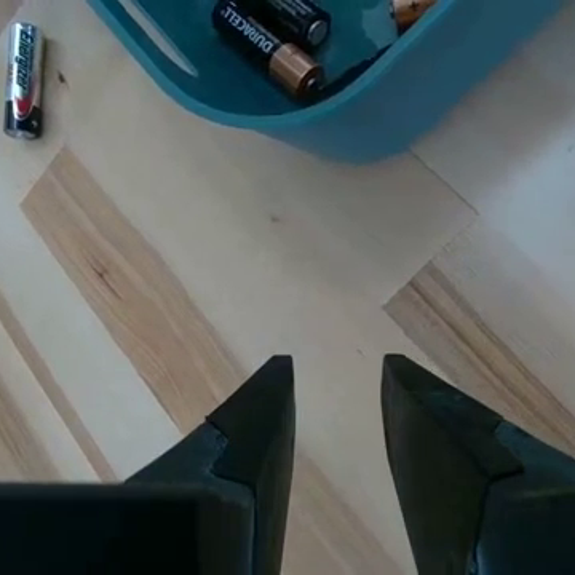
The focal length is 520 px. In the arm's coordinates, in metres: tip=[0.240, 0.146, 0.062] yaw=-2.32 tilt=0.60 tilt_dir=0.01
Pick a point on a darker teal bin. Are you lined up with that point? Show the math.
Darker teal bin: at (315, 128)
Where the gripper would land if lowered vertically: (402, 361)
Error right in the image: about -0.003 m
Error up in the image: about 0.055 m
Image right, in the arm's axes = (cos(yaw), sin(yaw)) = (cos(-2.32), sin(-2.32)) = (-0.681, -0.732)
Image up, in the arm's axes = (-sin(yaw), cos(yaw)) = (0.732, -0.681)
Move = error right * image right + error up * image up = -0.003 * (-0.681, -0.732) + 0.055 * (0.732, -0.681) = (0.042, -0.035) m
Target = tip + move = (0.240, 0.146) + (0.042, -0.035) = (0.282, 0.111) m
Length of the move = sqrt(0.042^2 + (-0.035)^2) = 0.055 m
Lined up (within 0.02 m)? 0.055 >= 0.02, so no
